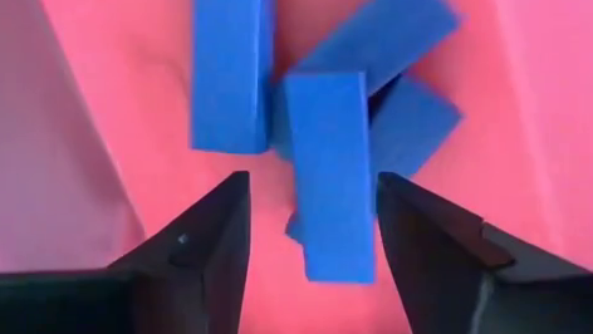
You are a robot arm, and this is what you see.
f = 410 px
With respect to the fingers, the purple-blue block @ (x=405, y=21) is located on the right.
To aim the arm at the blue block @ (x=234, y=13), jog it 0.03 meters left and 0.04 meters up.
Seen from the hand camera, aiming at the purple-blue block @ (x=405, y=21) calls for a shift up.
